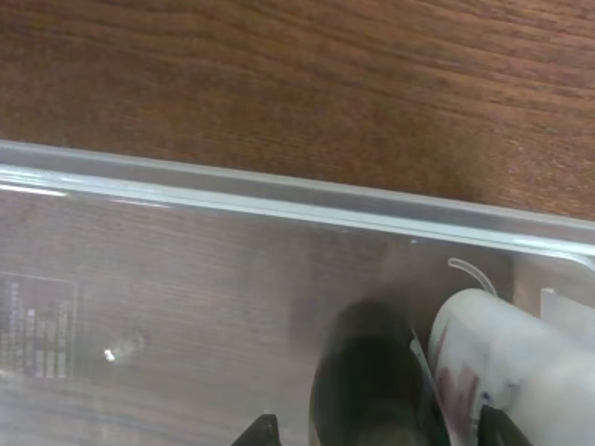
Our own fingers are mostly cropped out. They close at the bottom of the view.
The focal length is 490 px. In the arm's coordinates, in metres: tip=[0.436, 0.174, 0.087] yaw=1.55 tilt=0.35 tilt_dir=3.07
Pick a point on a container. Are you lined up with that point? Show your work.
Container: pixel (114, 290)
Where the gripper would land: (354, 331)
Offset right in the image ≈ -0.092 m
Offset up in the image ≈ 0.015 m
Image right, in the arm's axes = (cos(yaw), sin(yaw)) = (cos(1.55), sin(1.55)) = (0.021, 1.000)
Image up, in the arm's axes = (-sin(yaw), cos(yaw)) = (-1.000, 0.021)
Move = offset right × image right + offset up × image up = -0.092 × (0.021, 1.000) + 0.015 × (-1.000, 0.021) = (-0.017, -0.092) m
Target = tip + move = (0.436, 0.174) + (-0.017, -0.092) = (0.419, 0.082) m
Length of the move = √((-0.017)² + (-0.092)²) = 0.094 m
Lined up (within 0.02 m)? 0.094 ≥ 0.02, so no
